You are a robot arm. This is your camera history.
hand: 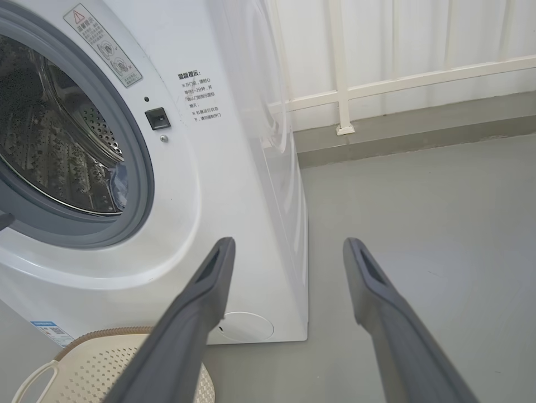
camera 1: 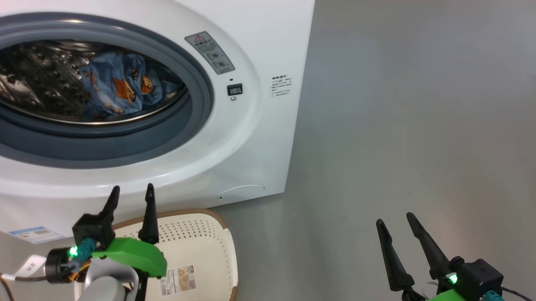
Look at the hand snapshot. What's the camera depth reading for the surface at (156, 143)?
31.0 cm.
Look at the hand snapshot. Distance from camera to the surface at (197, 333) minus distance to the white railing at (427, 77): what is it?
-84.2 cm.
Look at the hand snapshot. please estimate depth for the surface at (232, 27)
26.6 cm.
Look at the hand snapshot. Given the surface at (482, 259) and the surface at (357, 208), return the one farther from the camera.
The surface at (357, 208).
